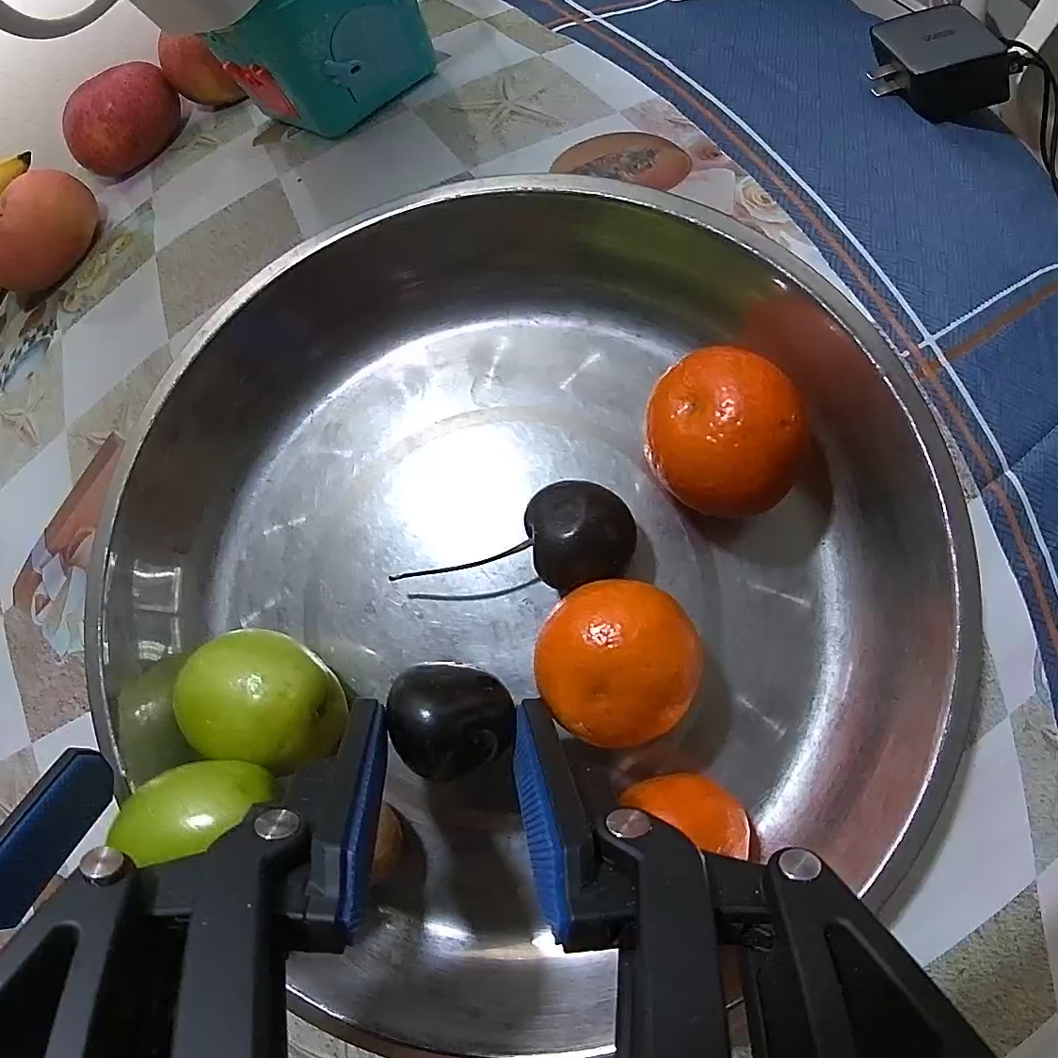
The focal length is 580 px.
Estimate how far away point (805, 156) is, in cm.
14.1
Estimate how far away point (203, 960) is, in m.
0.051
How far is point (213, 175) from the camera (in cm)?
21.7
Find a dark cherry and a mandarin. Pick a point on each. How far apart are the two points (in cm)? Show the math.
Dark cherry: at (450, 719), depth ≈ 11.4 cm
Mandarin: at (617, 663), depth ≈ 10.9 cm
Offset across the image ≈ 3.5 cm
Depth offset = 11.4 − 10.9 = 0.5 cm
Total distance = √(offset across the image² + depth offset²) = √(3.5² + 0.5²) = 3.5 cm
